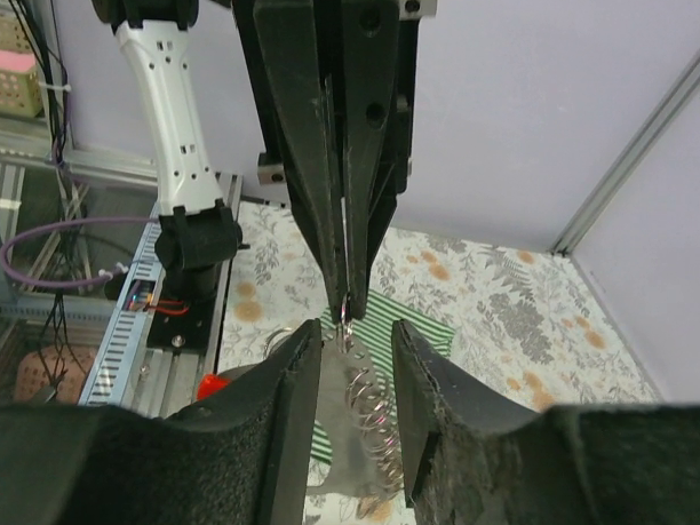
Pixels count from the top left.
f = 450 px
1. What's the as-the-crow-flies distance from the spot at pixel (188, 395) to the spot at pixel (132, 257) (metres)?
~0.255 metres
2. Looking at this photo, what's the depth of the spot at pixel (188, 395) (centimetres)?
Around 50.8 centimetres.
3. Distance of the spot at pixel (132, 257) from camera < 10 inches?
No.
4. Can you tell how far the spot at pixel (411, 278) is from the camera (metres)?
Looks like 0.766 metres.
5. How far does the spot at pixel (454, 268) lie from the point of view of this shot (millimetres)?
Roughly 822 millimetres from the viewpoint.
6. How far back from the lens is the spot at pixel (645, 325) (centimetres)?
79.8 centimetres or so.
